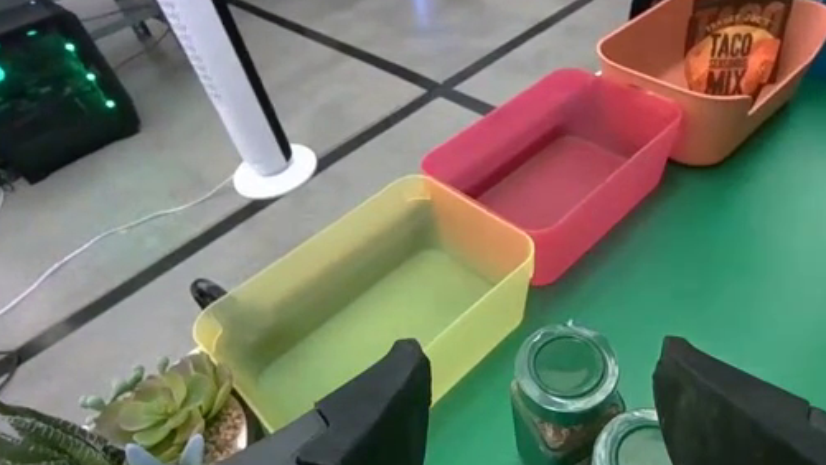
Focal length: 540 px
For alignment with the pink tray at column 558, row 160, what lateral step should the arm take?
[a] right 0.050 metres
[b] left 0.050 metres
-> [a]
Quick check: fingertips to the pink tray at column 558, row 160, along the approach axis, how far?
[a] 0.104 metres
[b] 0.053 metres
[c] 0.205 metres
[d] 0.405 metres
-> [d]
Which way should you move, and how far in each direction, so you point directly at the dark green jar at column 564, row 385?
[a] right 0.021 metres, then down 0.067 metres
[b] left 0.021 metres, then up 0.067 metres
[c] right 0.021 metres, then up 0.067 metres
[d] left 0.021 metres, then down 0.067 metres
-> [a]
how much further forward from the fingertips to the dark green jar at column 564, row 385
[a] 0.102 metres
[b] 0.177 metres
-> [a]
